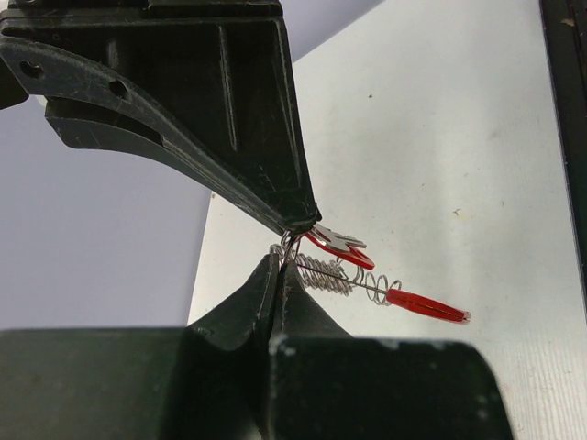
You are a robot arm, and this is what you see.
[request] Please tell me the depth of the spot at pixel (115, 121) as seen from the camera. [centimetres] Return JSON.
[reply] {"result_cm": 15.2}
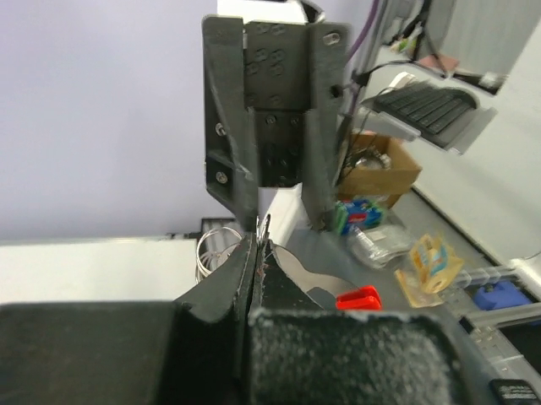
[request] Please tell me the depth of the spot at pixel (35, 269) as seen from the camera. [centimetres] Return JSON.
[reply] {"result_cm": 64.1}
